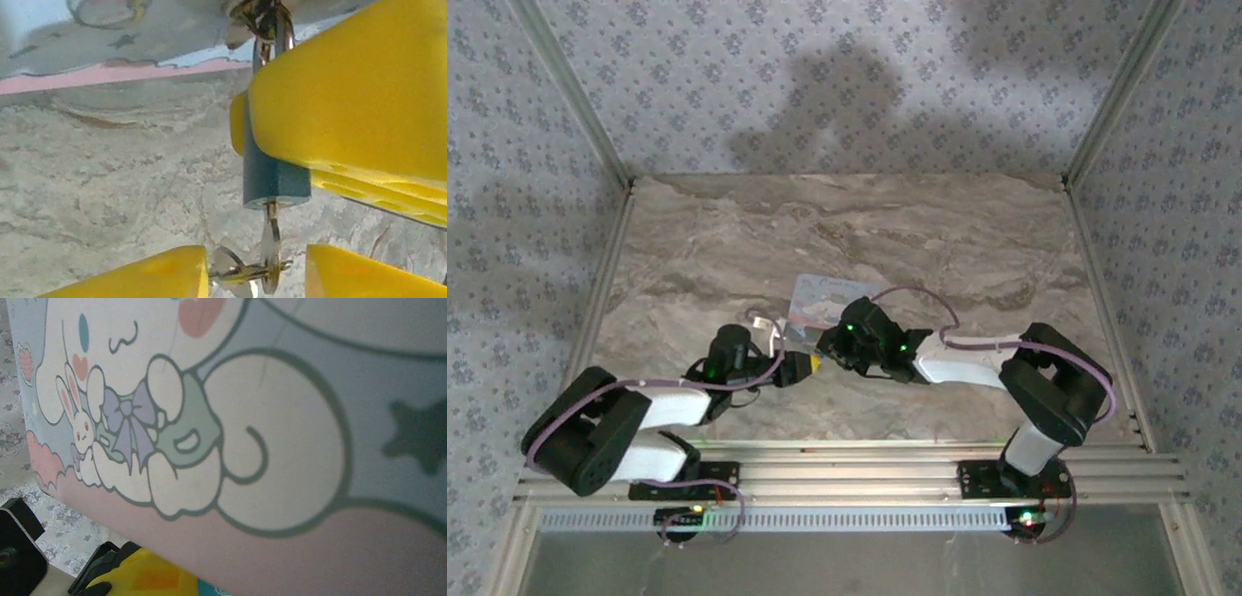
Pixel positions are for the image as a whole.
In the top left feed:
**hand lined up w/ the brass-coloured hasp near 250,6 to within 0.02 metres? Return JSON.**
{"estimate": false}

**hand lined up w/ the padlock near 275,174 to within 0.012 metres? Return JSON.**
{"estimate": false}

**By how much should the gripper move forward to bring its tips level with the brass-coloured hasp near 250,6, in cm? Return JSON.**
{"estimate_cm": 2.6}

